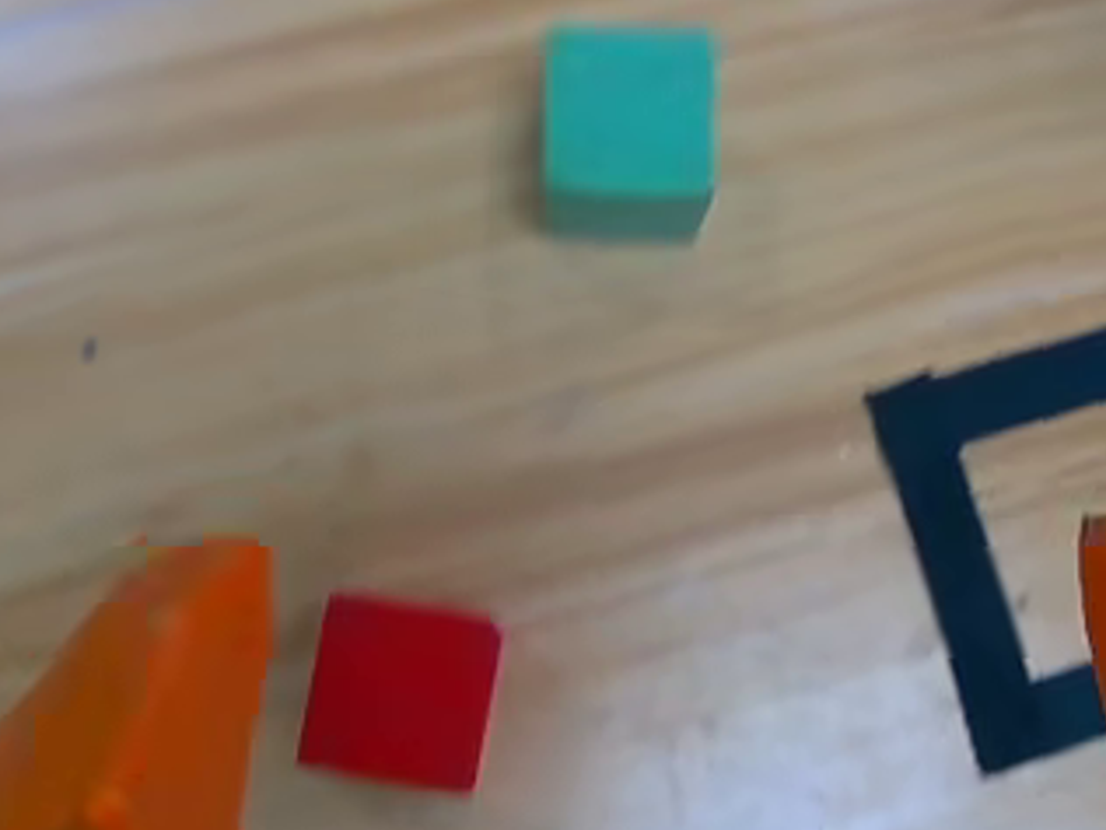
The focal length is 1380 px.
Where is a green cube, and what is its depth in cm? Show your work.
Pixel: (631, 155)
Endpoints: (630, 26), (630, 239)
Apparent size = 239 - 26 = 213 px
Physical size ~ 5.2 cm
Depth = focal length * physical size / apparent size = 1380 * 5.2 / 213 = 33.7 cm
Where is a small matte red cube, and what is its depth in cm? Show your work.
Pixel: (404, 674)
Endpoints: (311, 675), (487, 707)
Apparent size = sqrt((487 - 311)**2 + (707 - 675)**2) = 179 px
Physical size ~ 3.9 cm
Depth = focal length * physical size / apparent size = 1380 * 3.9 / 179 = 30.1 cm
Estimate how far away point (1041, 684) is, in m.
0.35
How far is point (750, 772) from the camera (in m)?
0.35
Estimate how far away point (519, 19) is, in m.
0.37
